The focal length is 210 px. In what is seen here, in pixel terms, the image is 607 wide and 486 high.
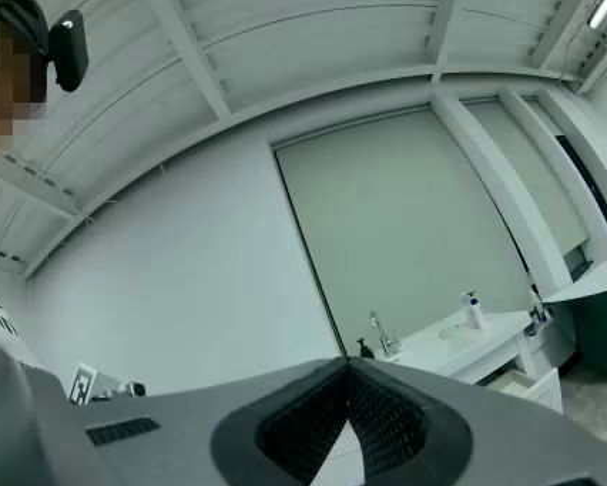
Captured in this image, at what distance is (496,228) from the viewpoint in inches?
47.22

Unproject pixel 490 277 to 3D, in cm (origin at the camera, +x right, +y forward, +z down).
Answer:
(127.2, 112.0, 23.1)

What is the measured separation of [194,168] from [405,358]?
1.935 meters

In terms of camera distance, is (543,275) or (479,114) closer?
(543,275)

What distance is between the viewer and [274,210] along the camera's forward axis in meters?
1.388

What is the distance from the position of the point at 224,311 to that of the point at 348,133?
1610 mm

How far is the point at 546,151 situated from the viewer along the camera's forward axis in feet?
3.779

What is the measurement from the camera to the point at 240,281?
1291 mm

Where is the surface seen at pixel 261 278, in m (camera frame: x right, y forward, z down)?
(-0.246, 1.266, 0.204)

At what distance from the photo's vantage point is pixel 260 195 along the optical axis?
144.5 cm

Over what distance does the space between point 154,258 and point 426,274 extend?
1907 millimetres

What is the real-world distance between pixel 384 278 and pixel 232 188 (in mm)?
1192

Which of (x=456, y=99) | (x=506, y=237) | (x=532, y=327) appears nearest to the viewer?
(x=532, y=327)

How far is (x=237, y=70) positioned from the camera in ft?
4.495

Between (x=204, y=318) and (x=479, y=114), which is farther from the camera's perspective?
(x=479, y=114)

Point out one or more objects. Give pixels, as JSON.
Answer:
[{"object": "small drawer", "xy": [535, 386]}]

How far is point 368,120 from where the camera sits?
1675 millimetres

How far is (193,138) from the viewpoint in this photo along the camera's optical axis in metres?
1.593
